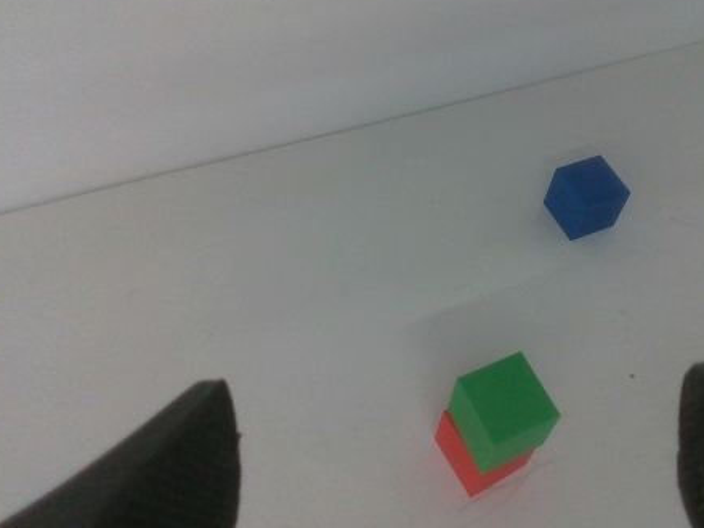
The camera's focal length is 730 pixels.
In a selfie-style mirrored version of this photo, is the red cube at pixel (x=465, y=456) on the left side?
yes

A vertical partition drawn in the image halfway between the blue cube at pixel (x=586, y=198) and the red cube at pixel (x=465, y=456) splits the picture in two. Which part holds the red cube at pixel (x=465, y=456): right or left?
left

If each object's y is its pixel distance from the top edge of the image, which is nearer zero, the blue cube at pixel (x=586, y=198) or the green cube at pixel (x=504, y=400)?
the blue cube

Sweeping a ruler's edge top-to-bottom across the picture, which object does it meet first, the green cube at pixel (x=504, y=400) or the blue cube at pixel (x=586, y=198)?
the blue cube

